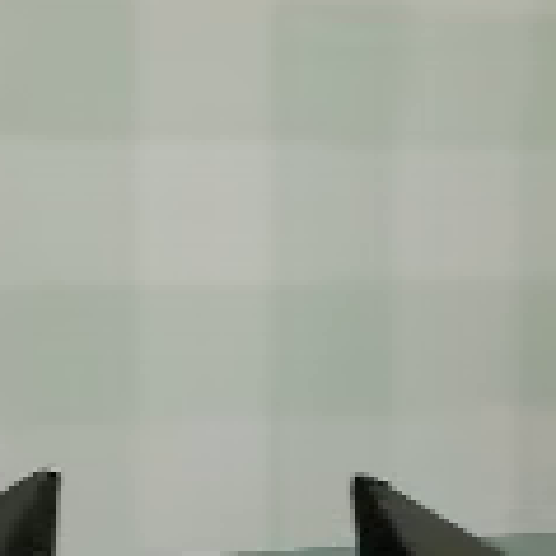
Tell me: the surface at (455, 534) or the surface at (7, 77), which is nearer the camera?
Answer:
The surface at (455, 534).
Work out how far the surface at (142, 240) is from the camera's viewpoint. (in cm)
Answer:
31.3 cm.
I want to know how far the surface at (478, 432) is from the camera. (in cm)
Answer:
34.4 cm.
